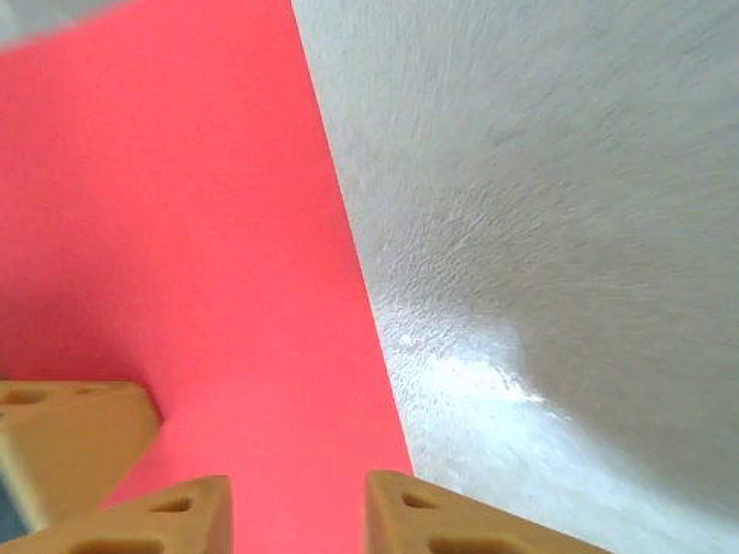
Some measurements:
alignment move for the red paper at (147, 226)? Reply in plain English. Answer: The lateral and vertical move bringing the gripper in line with the red paper at (147, 226) is 3.6 cm left and 2.1 cm up.
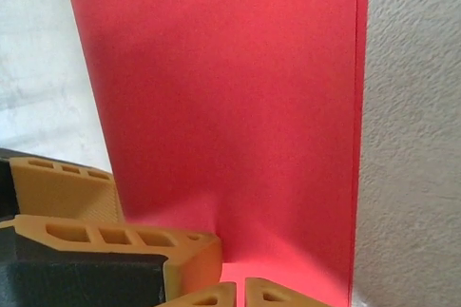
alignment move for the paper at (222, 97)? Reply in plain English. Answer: The lateral and vertical move bringing the gripper in line with the paper at (222, 97) is 0.6 cm left and 4.2 cm up.
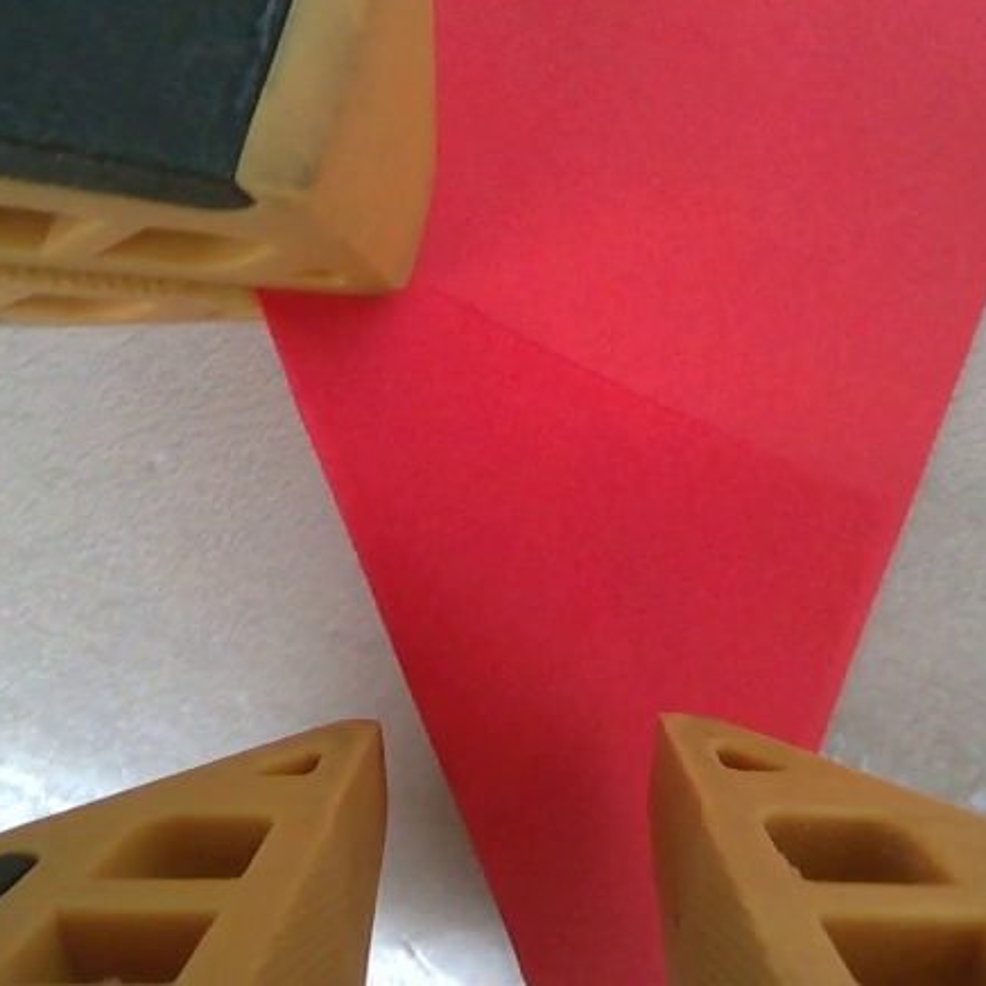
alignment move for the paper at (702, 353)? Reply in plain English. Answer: The lateral and vertical move bringing the gripper in line with the paper at (702, 353) is 2.4 cm right and 2.8 cm up.
